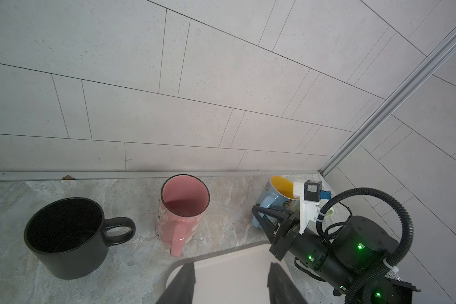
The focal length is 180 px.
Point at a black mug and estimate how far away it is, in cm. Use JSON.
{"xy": [67, 238], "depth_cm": 29.5}
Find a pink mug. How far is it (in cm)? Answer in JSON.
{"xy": [184, 193], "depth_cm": 35.7}
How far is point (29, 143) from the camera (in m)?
0.339
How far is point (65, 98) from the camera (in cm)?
31.0
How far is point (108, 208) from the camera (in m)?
0.359
